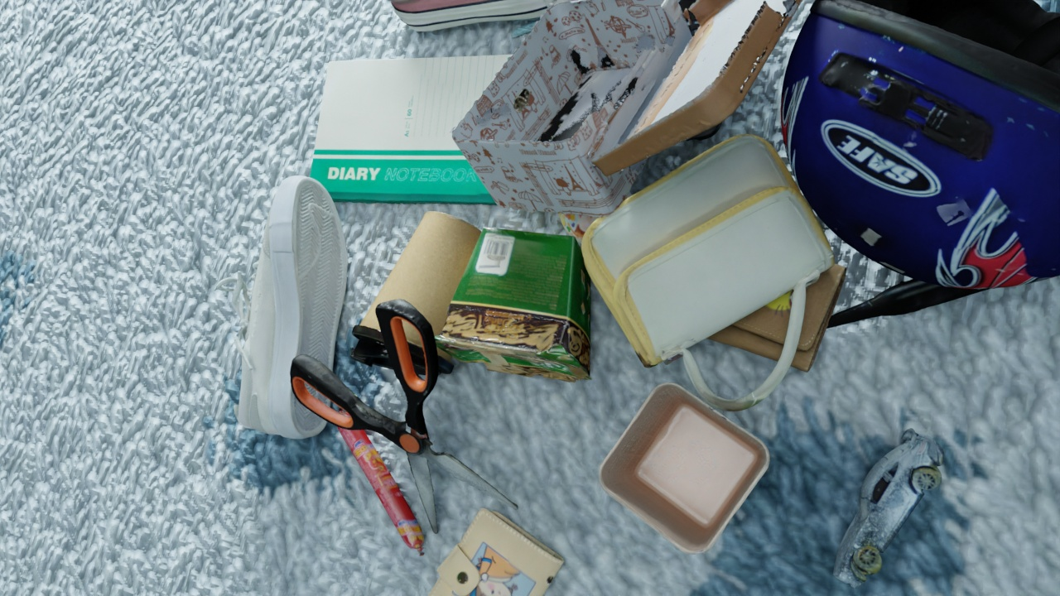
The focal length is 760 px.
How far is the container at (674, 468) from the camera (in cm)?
55.9
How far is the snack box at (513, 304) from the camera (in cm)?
62.2
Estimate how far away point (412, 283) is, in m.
0.621
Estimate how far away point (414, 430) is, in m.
0.610
